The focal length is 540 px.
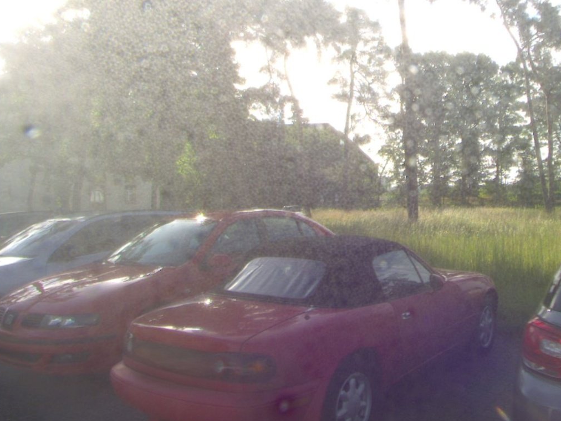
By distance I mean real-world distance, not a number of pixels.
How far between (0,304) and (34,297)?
470 mm

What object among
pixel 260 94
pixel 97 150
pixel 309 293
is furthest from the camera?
pixel 97 150

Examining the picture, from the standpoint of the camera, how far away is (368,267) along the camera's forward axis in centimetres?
384

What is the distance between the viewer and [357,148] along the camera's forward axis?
57.8m

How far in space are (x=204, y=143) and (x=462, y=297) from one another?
10.9m

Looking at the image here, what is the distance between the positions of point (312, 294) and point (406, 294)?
0.97 meters

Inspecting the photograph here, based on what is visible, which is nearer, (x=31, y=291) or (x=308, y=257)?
(x=308, y=257)

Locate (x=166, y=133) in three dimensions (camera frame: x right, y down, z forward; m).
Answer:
(-2.66, -1.75, 13.60)

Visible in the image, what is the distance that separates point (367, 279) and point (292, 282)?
0.58 metres

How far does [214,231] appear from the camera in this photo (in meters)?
5.90

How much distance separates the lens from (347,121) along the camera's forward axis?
54.9 metres

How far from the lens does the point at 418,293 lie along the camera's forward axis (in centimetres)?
435

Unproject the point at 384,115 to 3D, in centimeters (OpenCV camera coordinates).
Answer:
(1065, -933, 5493)

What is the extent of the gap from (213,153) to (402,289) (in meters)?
12.3

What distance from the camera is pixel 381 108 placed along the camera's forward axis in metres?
55.2

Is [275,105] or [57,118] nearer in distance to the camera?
[57,118]

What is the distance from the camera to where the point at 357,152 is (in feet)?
186

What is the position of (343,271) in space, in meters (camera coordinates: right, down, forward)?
(0.44, 0.41, 3.76)

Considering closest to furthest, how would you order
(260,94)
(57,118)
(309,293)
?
(309,293) → (57,118) → (260,94)

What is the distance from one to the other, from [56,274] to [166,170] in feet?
77.8

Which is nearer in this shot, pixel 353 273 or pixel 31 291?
pixel 353 273

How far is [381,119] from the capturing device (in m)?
54.9

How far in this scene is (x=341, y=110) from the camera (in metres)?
59.3
